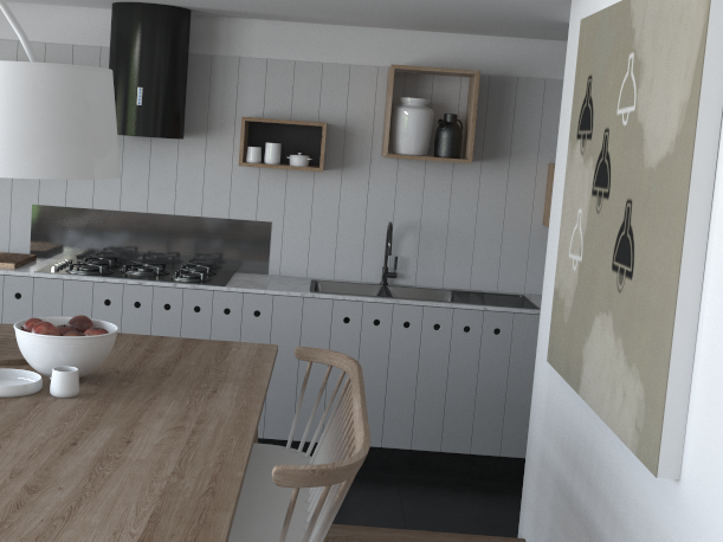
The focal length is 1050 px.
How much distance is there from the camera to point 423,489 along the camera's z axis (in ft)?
17.0

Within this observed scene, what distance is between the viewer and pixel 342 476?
7.96 ft

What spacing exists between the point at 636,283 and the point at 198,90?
11.4 ft

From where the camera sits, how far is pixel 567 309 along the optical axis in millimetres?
3574

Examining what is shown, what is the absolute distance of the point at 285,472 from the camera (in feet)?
7.71

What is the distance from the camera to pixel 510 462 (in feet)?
17.9

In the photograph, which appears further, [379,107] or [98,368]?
[379,107]

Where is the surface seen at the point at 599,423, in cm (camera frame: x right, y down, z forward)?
(74, 47, 329)

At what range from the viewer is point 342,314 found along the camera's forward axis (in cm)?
531

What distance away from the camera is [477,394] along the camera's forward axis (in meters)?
5.38

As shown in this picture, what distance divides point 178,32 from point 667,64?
3.25m

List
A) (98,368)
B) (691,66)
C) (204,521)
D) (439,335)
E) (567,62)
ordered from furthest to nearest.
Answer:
(439,335), (567,62), (98,368), (691,66), (204,521)

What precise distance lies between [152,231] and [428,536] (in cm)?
251

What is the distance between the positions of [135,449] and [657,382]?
1.29m

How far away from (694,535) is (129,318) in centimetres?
347

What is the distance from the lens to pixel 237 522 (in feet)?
9.63

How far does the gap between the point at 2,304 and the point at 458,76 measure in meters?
2.70

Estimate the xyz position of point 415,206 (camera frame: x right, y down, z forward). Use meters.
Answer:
(0.30, -0.36, 5.82)

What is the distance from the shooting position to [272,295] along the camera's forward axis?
208 inches

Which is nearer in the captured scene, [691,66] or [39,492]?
[39,492]

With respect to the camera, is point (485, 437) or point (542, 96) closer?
point (485, 437)

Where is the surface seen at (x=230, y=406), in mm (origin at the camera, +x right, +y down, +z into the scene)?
(-382, 395, 3041)

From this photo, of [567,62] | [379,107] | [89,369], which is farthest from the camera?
[379,107]
